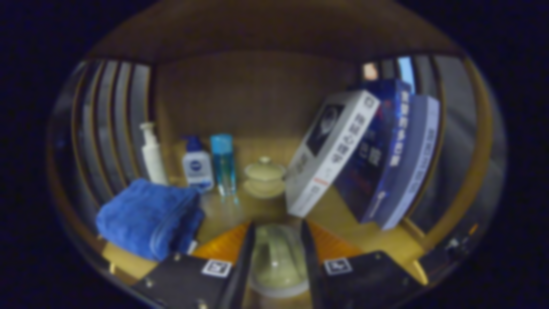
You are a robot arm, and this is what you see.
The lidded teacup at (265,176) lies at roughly 10.9 inches from the camera.
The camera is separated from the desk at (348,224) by 8.6 inches.
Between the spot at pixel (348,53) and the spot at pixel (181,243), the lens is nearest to the spot at pixel (181,243).
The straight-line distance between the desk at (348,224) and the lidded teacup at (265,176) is 6.9 inches.
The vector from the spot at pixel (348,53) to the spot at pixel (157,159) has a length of 19.3 inches.
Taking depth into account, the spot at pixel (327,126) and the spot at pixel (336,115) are 1.2 inches apart.
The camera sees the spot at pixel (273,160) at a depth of 15.2 inches.
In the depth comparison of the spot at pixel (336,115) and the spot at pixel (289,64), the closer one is the spot at pixel (336,115).
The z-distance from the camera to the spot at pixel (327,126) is 10.1 inches.
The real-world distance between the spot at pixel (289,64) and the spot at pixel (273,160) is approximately 10.7 inches.
